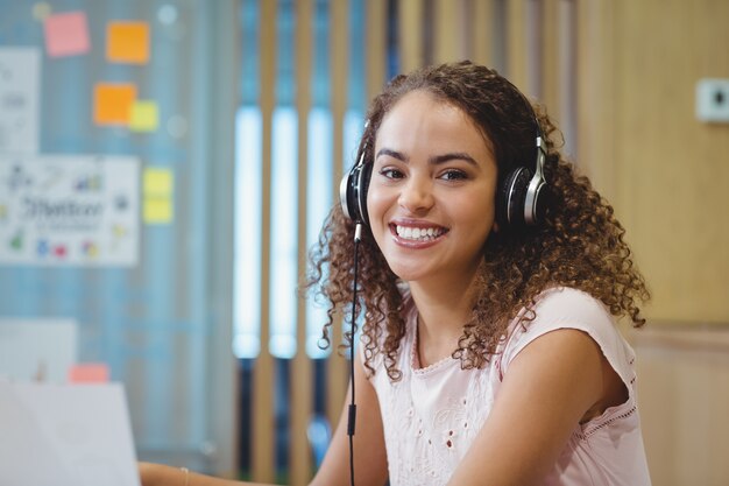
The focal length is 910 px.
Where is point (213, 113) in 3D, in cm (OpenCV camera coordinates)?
(-50, -43, 305)

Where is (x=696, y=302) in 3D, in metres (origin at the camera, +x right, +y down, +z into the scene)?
(1.05, 0.19, 2.89)

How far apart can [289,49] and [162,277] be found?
1.54 m

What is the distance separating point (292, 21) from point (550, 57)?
894 mm

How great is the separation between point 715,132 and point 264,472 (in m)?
1.83

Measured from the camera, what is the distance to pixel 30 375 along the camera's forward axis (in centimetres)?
294

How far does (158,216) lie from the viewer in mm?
3002

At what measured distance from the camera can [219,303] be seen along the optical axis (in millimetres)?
3021

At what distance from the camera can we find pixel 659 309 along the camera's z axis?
289 centimetres

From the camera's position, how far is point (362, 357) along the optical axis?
4.97ft

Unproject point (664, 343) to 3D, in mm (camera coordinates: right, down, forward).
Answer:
(846, 283, 2578)

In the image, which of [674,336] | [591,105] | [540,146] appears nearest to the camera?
[540,146]

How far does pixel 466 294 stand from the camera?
135cm

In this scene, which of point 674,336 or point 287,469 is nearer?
point 674,336

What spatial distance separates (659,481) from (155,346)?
1.60 meters

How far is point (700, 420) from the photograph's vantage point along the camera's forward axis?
2.31 metres

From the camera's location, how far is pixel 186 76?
9.96 ft

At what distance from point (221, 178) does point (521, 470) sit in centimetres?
211

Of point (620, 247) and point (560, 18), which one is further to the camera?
point (560, 18)

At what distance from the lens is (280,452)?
389cm

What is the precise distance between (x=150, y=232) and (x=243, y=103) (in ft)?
1.91

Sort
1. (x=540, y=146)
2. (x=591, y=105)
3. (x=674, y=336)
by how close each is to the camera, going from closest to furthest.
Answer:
(x=540, y=146) → (x=674, y=336) → (x=591, y=105)
